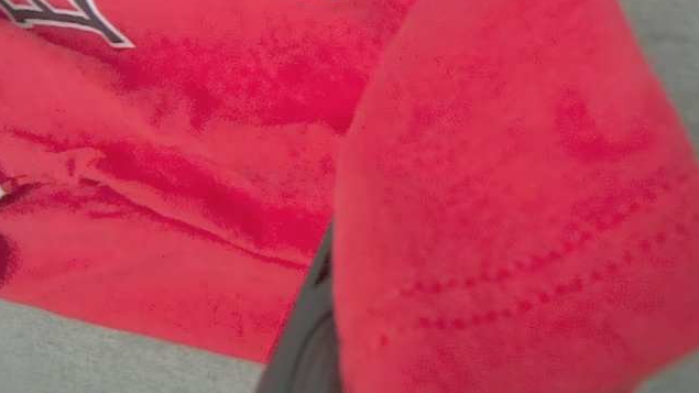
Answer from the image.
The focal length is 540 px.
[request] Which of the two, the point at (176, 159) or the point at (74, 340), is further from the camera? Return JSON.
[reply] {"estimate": "point at (74, 340)"}
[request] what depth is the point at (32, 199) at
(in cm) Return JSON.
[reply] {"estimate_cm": 21.5}
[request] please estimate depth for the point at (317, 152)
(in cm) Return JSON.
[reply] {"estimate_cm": 15.7}
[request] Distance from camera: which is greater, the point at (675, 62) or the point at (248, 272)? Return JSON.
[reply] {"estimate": "point at (248, 272)"}
